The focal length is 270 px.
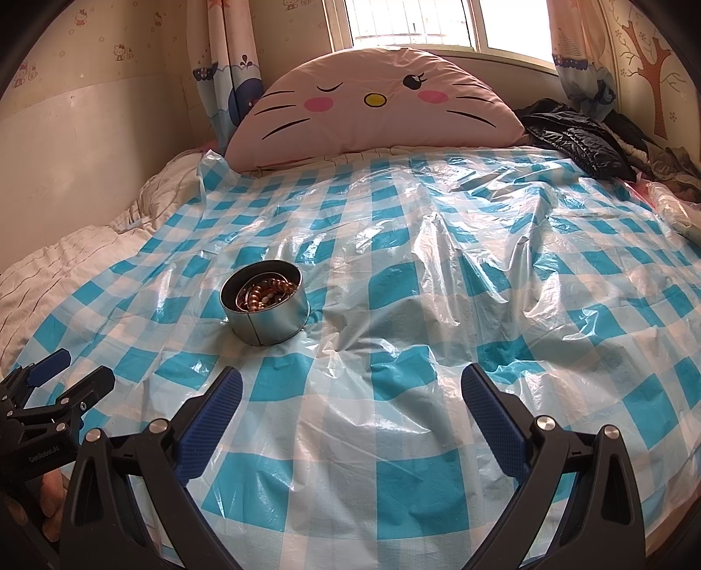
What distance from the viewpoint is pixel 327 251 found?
39.0cm

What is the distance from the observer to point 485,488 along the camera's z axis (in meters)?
0.12

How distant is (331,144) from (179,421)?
0.95 m

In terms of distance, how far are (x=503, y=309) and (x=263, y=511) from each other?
26.8 centimetres

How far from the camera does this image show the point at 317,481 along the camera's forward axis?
0.465 feet

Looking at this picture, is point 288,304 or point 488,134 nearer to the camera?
point 288,304

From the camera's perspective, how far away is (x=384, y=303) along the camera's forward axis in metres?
0.28

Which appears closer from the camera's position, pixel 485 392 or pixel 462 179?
pixel 485 392

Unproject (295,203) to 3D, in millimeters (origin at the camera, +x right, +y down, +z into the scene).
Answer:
(-135, -219, 615)

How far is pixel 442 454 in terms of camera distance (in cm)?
14.4

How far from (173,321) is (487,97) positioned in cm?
109.6

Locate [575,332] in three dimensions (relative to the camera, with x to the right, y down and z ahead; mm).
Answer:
(205, 35, 182)

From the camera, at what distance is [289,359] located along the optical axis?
0.25 m

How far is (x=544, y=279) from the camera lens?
0.25 meters

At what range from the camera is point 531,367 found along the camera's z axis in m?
0.19

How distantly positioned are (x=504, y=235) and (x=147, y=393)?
1.566 feet

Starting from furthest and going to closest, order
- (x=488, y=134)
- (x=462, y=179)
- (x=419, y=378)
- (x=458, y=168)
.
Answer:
(x=488, y=134), (x=458, y=168), (x=462, y=179), (x=419, y=378)

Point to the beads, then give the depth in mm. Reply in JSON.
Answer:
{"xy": [267, 292], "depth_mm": 305}
